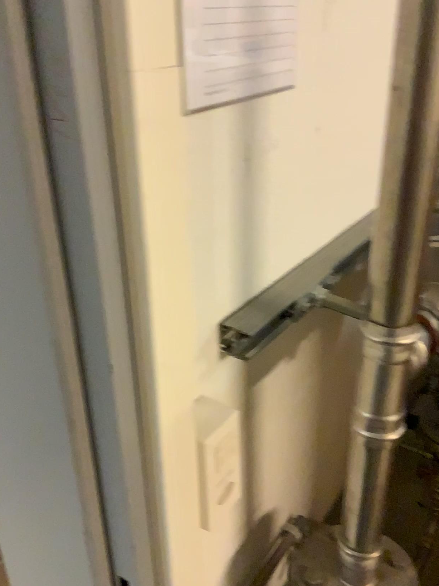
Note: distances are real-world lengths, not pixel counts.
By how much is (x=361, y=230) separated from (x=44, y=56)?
615mm

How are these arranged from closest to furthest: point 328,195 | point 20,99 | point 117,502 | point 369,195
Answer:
point 20,99 → point 117,502 → point 328,195 → point 369,195

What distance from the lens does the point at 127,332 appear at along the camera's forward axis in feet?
1.71

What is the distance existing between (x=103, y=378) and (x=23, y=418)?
142 mm

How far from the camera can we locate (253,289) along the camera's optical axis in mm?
758

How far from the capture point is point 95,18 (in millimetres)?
398

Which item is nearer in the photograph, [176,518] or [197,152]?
[197,152]

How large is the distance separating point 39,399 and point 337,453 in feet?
2.90

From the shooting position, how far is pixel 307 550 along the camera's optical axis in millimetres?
816

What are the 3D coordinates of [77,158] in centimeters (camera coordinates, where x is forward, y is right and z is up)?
(44, -11, 10)

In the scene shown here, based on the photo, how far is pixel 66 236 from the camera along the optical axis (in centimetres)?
47

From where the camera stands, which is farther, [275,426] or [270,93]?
[275,426]

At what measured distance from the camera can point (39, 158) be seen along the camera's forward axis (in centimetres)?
45

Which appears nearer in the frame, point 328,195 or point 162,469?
point 162,469

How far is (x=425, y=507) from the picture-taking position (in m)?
1.59

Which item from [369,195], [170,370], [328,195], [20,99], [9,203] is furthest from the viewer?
[369,195]

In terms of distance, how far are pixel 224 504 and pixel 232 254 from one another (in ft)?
1.01

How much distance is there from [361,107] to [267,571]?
803 millimetres

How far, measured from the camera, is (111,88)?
1.38ft

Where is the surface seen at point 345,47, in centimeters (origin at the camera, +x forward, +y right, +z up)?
(83, 18, 35)

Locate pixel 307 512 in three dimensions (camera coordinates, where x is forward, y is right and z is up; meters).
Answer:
(1.20, 0.19, -0.46)

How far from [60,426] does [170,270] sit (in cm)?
20

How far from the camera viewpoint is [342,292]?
0.91m
